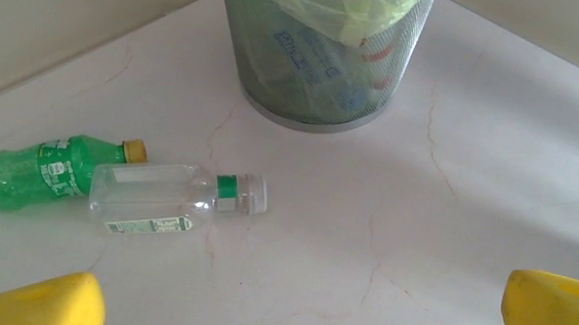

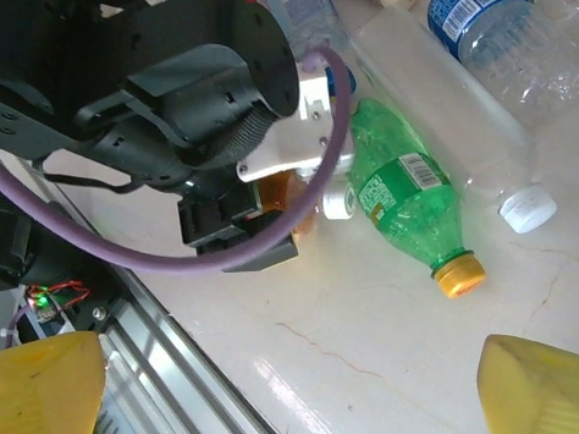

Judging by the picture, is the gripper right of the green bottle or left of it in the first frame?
right

